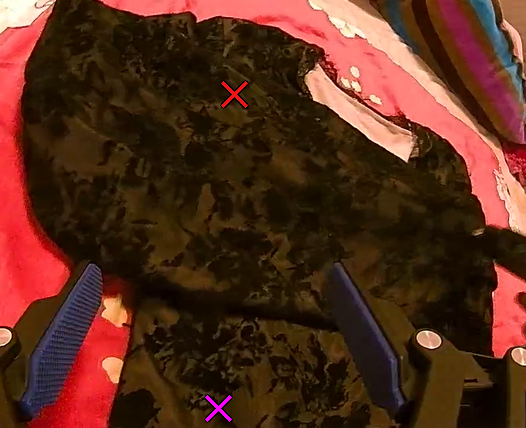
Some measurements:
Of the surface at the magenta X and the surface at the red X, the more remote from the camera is the surface at the red X.
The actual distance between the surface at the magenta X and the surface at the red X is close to 207 millimetres.
